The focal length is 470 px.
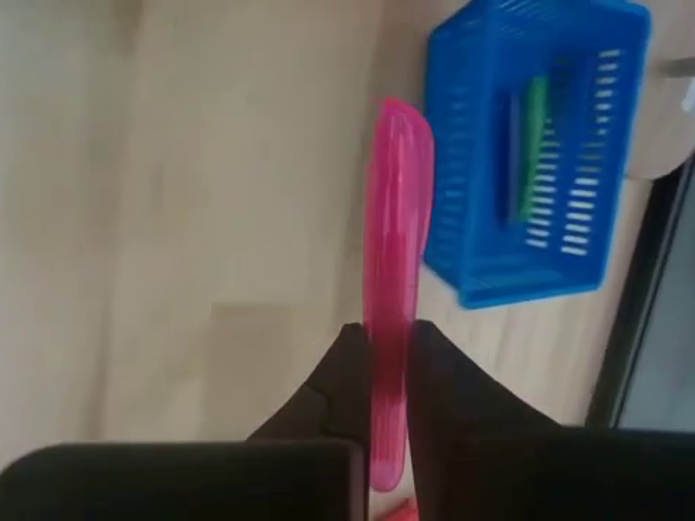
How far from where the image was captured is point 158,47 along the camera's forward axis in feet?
0.630

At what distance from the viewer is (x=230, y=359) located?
240 mm

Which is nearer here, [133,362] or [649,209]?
[133,362]

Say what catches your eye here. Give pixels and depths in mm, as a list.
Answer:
- pink marker (393, 248): 101 mm

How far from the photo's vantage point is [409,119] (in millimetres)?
98

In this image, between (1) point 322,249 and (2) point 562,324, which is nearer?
(1) point 322,249

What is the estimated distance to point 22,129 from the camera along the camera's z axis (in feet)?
0.576

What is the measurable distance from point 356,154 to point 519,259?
12.9 cm

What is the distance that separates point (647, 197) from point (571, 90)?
0.158 m

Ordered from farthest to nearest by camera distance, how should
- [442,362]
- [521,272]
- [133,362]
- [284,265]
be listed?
[521,272] → [284,265] → [133,362] → [442,362]

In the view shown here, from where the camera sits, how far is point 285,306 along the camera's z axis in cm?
24.8

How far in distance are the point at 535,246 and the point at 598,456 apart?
0.296 meters

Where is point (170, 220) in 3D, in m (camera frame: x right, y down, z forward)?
(-0.080, -0.018, 0.210)

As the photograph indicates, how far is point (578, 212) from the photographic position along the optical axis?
0.946 feet

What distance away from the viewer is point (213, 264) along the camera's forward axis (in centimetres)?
22.4

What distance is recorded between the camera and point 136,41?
0.617 feet

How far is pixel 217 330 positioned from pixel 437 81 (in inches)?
6.70

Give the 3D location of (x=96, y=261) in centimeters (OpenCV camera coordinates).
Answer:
(-10.9, 0.0, 19.9)
